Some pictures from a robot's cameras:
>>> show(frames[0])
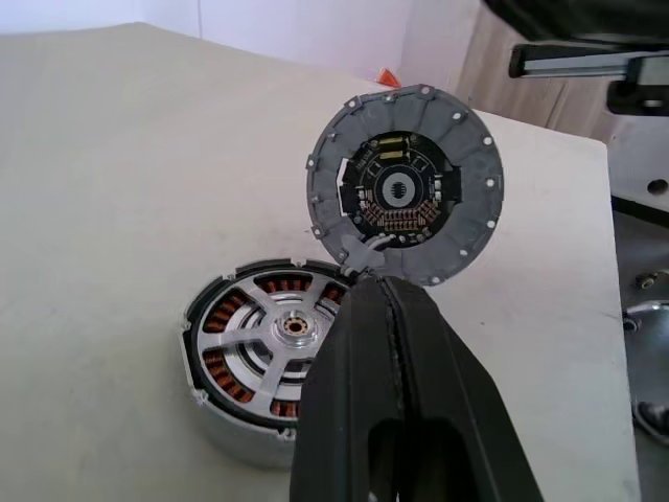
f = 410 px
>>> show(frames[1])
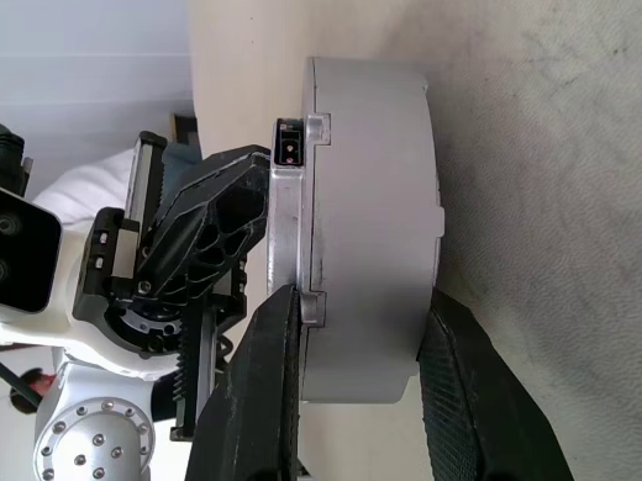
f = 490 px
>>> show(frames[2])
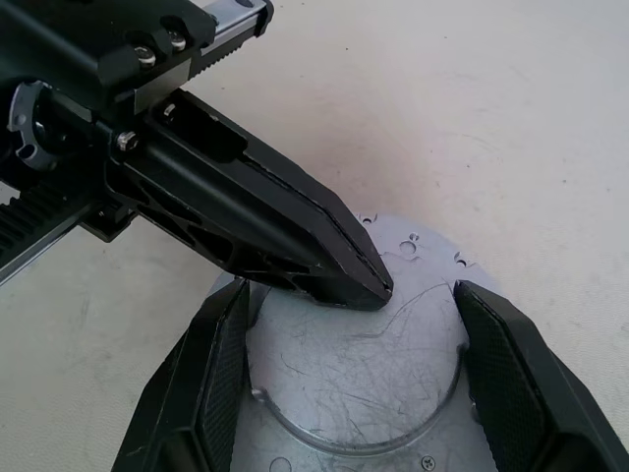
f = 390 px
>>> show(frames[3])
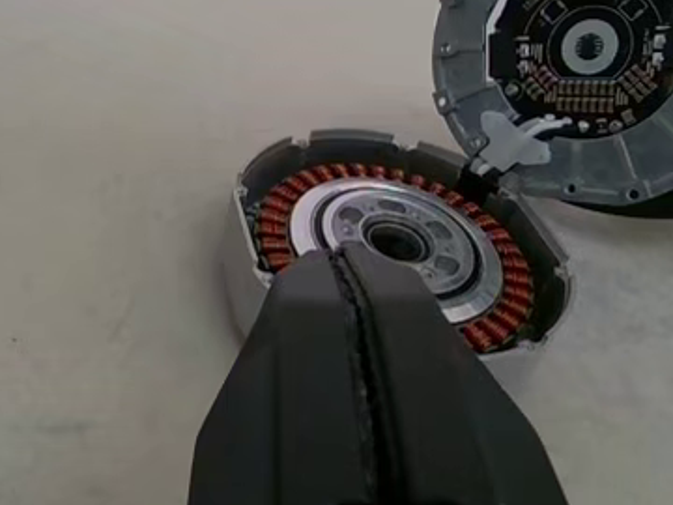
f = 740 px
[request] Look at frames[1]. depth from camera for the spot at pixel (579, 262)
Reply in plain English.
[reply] Relative to the camera, the spot at pixel (579, 262) sits at a depth of 86 mm.
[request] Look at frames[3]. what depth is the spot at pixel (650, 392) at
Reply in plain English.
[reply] The range from the camera to the spot at pixel (650, 392) is 197 mm.
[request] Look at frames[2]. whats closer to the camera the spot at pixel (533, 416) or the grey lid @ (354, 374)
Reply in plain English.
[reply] Looking at the spot at pixel (533, 416) and the grey lid @ (354, 374), the camera sits closer to the spot at pixel (533, 416).
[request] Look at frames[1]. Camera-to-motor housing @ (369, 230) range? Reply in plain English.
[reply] The motor housing @ (369, 230) appears at a camera distance of 85 mm.
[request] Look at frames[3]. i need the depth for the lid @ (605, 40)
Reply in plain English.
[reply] The estimated depth of the lid @ (605, 40) from the camera is 191 mm.
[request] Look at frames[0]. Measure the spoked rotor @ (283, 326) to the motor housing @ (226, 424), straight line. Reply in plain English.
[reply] Straight-line distance, the spoked rotor @ (283, 326) to the motor housing @ (226, 424): 40 mm.
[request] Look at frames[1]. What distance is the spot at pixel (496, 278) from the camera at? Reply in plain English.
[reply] The camera is separated from the spot at pixel (496, 278) by 107 mm.
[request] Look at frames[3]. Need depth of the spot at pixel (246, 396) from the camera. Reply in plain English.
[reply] The camera is separated from the spot at pixel (246, 396) by 66 mm.
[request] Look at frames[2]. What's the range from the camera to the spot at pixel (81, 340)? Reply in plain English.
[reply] As far as I can tell, the spot at pixel (81, 340) is 129 mm from the camera.
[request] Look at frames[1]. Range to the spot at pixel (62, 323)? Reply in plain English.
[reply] The camera is separated from the spot at pixel (62, 323) by 168 mm.
